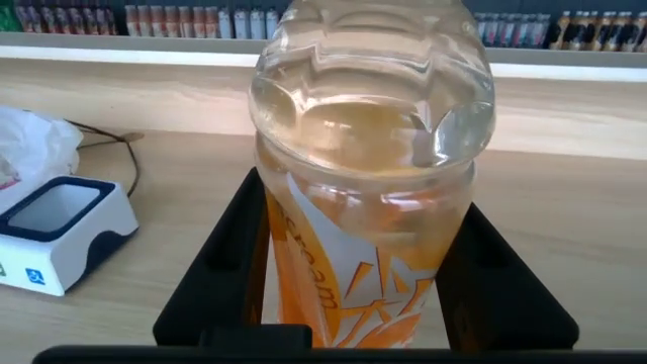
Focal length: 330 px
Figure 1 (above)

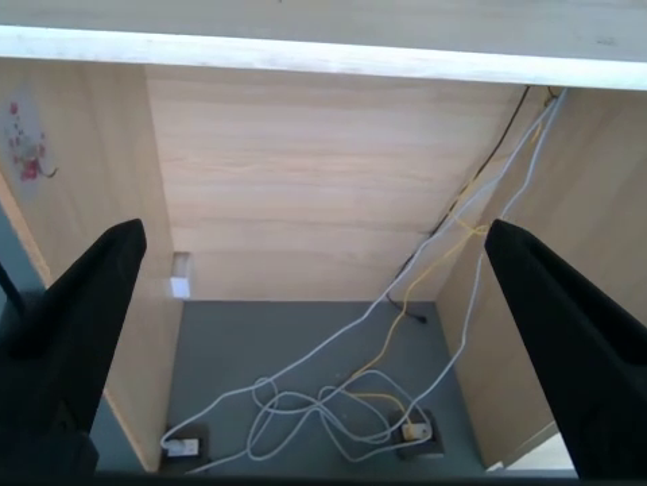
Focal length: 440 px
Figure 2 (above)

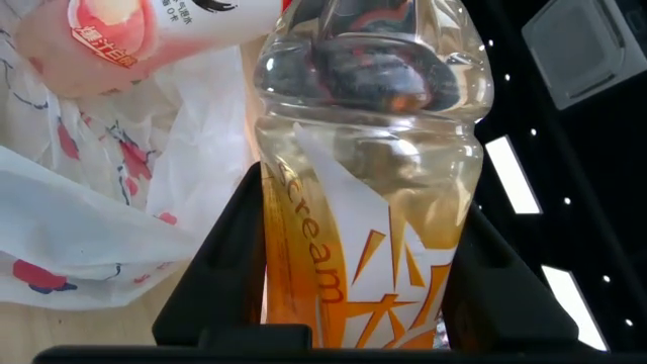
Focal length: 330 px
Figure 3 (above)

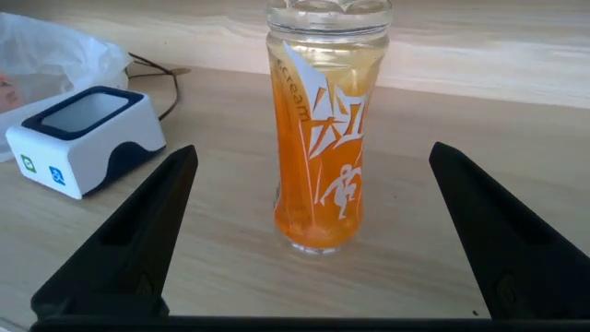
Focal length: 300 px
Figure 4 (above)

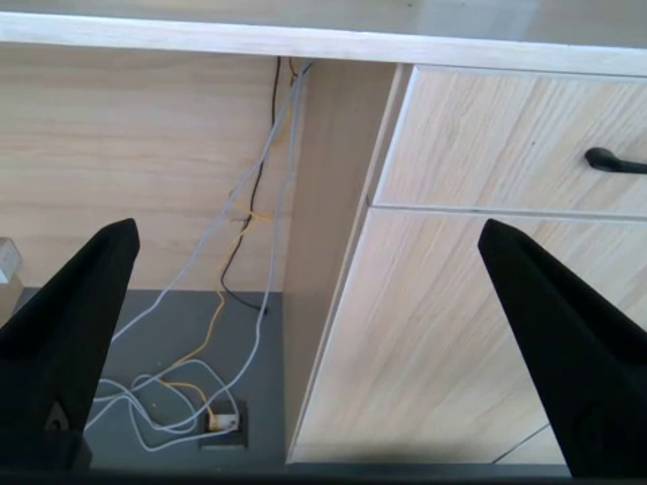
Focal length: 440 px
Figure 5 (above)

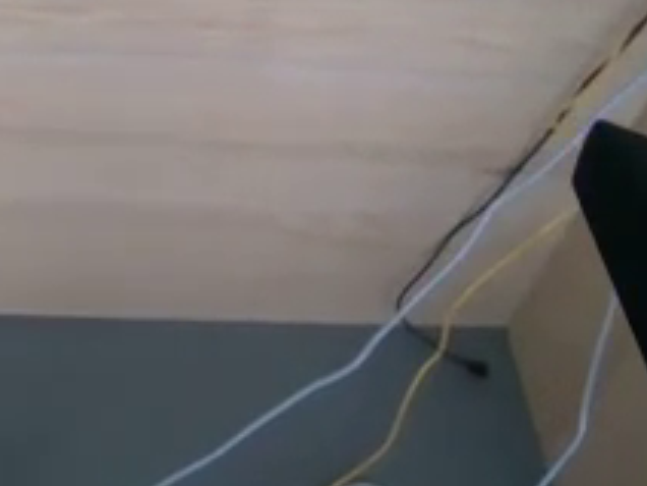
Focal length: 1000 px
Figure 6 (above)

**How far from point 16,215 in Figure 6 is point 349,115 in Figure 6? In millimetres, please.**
Approximately 366 millimetres

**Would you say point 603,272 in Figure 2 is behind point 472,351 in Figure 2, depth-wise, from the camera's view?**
Nope

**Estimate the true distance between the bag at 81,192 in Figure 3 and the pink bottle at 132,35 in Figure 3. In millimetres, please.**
Approximately 115 millimetres

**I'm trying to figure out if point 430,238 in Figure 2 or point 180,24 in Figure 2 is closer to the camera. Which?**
Point 180,24 in Figure 2

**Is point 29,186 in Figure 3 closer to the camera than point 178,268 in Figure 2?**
Yep

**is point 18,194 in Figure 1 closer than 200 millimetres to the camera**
Nope

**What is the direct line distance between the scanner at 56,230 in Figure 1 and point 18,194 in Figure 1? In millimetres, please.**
Approximately 147 millimetres

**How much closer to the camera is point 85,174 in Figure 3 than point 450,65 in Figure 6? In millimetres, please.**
767 millimetres

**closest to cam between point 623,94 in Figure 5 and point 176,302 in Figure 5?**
Point 623,94 in Figure 5

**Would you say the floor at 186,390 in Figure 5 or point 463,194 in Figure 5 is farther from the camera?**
The floor at 186,390 in Figure 5

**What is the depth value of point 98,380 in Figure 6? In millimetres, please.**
Approximately 1156 millimetres

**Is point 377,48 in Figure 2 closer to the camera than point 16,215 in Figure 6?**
Yep

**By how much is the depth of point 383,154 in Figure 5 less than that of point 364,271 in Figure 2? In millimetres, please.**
832 millimetres

